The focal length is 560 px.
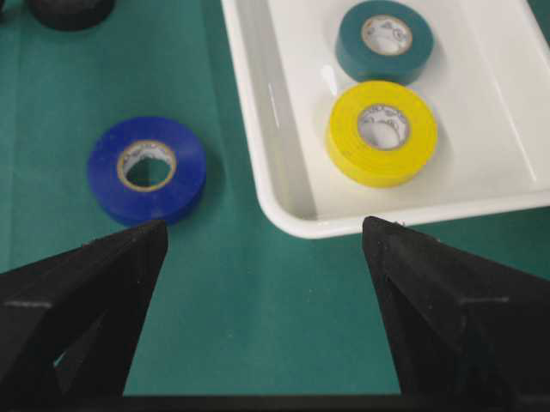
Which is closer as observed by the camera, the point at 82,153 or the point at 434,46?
the point at 82,153

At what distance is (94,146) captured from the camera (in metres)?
0.357

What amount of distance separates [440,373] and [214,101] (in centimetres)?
31.6

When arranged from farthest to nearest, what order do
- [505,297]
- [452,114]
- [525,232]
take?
[452,114] → [525,232] → [505,297]

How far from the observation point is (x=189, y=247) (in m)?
0.354

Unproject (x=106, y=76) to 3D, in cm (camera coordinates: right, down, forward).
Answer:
(-11.9, -10.0, 40.2)

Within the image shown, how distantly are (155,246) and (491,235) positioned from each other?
0.289m

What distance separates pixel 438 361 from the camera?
0.118 metres

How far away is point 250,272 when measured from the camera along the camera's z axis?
0.350 m

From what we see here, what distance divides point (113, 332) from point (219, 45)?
0.333 meters

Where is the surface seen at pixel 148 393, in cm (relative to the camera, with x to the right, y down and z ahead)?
(-7.0, 10.1, 31.6)

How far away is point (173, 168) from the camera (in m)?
0.358

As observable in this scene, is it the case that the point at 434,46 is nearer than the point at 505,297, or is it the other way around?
the point at 505,297

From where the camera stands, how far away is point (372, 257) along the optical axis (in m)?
0.143

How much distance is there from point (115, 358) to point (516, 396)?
0.082m

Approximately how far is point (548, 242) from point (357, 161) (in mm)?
139

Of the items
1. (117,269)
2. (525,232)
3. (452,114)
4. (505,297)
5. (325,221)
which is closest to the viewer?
(505,297)

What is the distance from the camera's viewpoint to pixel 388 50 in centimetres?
42.1

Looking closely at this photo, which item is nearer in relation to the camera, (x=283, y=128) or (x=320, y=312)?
(x=320, y=312)

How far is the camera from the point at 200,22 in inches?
16.88

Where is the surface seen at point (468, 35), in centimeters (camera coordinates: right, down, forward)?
(15.6, -14.3, 44.0)

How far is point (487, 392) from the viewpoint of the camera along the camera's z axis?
0.268 feet

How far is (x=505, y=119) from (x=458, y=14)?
0.336 feet
